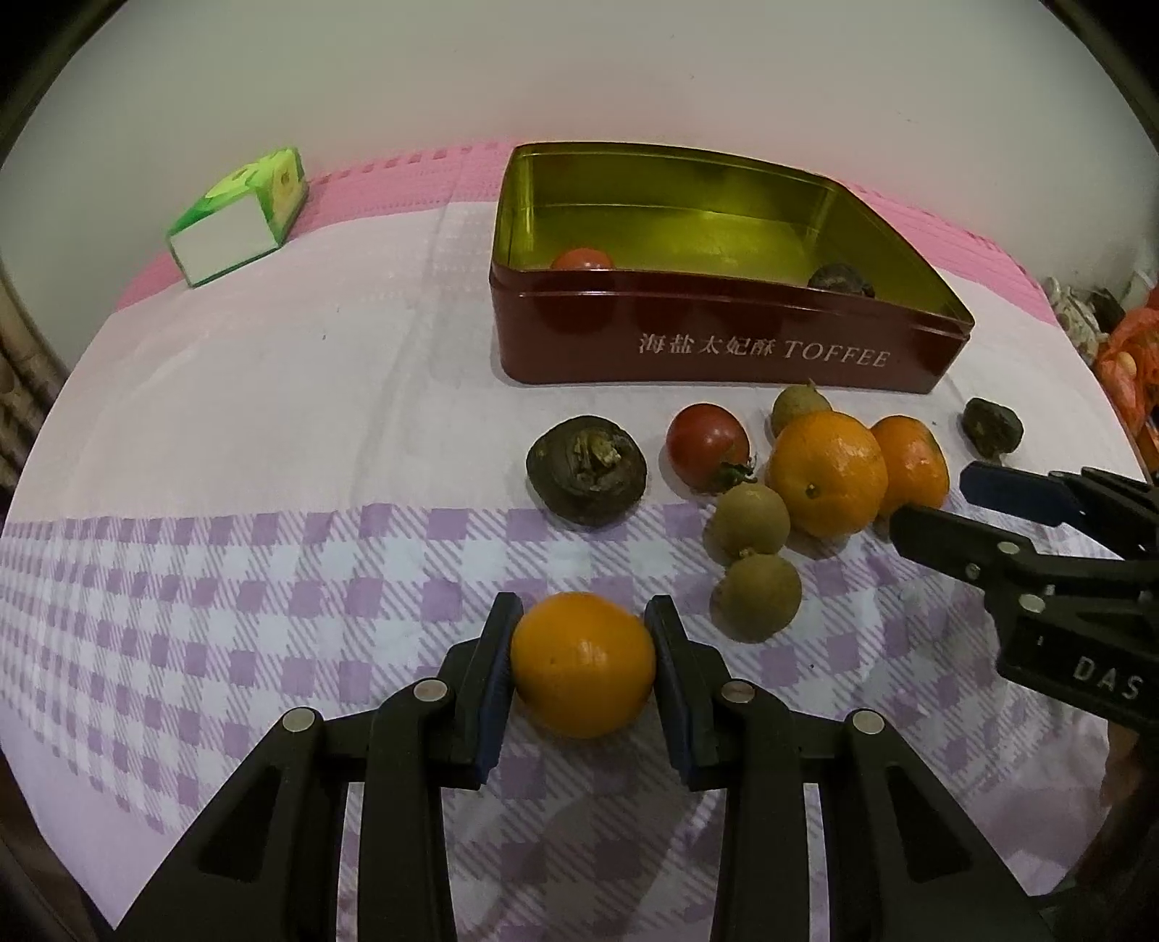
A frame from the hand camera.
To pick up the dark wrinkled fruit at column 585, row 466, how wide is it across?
0.033 m
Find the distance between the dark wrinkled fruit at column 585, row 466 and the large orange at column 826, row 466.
0.073 m
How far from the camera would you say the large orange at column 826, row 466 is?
0.118 m
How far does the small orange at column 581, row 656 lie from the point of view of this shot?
0.087 m
